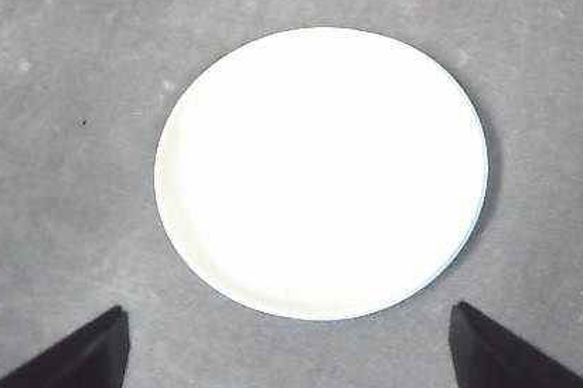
> If the hand keeps moving straight where it points, how far until the fingertips are level with the white plate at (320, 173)?
~290 mm
> The white plate is to the right of the end effector, true? Reply YES or NO.
YES
